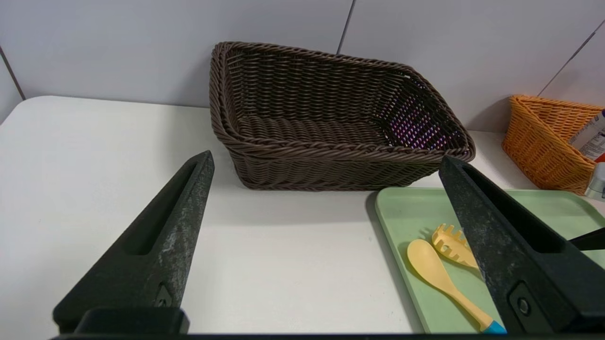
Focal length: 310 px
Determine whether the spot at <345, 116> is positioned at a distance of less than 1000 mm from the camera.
yes
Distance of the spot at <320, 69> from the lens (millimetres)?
roughly 422 mm
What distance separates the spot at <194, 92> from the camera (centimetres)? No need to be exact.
roughly 43 cm
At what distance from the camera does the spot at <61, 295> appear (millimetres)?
roughly 239 mm
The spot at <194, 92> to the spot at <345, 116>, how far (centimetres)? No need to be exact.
roughly 23 cm
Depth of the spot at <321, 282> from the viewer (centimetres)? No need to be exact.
roughly 29 cm
